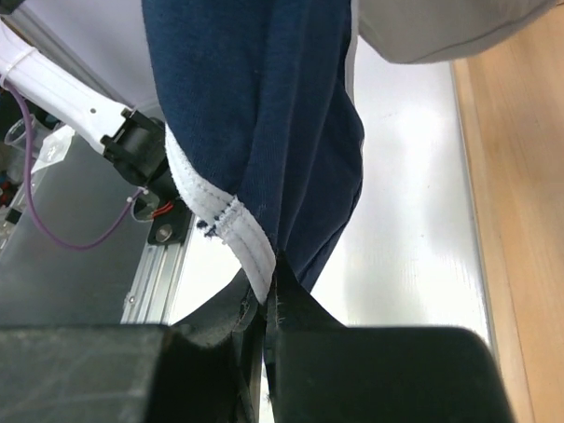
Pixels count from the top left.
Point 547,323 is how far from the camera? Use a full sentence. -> Seen from the camera, point 547,323 lies at a depth of 11.8 inches.
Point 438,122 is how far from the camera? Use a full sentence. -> Seen from the camera, point 438,122 lies at a depth of 17.8 inches.
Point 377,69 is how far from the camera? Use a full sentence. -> Seen from the camera, point 377,69 lies at a depth of 21.7 inches.
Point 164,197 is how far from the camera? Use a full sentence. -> Seen from the camera, point 164,197 lies at a depth of 22.6 inches.
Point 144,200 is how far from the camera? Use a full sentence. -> Seen from the camera, point 144,200 lies at a depth of 24.8 inches.
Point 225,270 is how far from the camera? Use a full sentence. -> Seen from the camera, point 225,270 lies at a depth of 18.8 inches.
